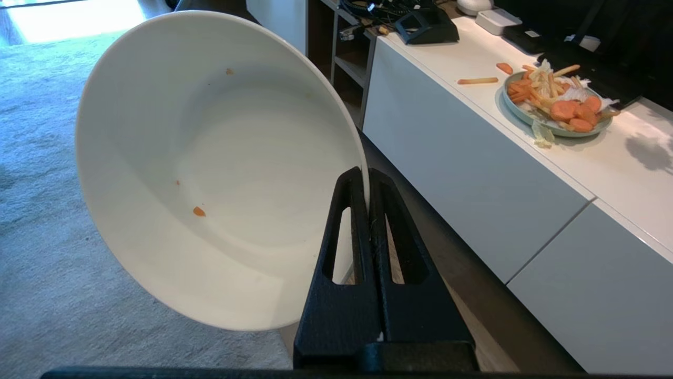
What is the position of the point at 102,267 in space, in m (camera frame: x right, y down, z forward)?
(-0.570, 0.181, 0.822)

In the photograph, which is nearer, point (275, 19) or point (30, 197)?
point (30, 197)

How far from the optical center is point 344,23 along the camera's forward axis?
0.952 meters

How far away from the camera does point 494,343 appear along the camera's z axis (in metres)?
0.782

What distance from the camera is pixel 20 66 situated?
4.396 ft

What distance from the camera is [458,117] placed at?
26.95 inches

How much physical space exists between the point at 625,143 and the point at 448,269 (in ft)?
1.528

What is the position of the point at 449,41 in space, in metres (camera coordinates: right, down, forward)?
(0.274, -0.363, 0.809)

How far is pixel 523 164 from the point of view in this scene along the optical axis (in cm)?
59.3

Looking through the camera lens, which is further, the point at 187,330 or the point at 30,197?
the point at 30,197

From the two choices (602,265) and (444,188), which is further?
(444,188)

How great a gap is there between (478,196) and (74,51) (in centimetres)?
169.1

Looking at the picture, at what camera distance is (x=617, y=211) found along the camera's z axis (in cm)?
50.7

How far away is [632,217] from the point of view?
19.66 inches

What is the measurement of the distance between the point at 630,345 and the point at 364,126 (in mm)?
766

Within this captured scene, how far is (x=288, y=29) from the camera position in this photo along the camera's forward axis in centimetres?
127.5
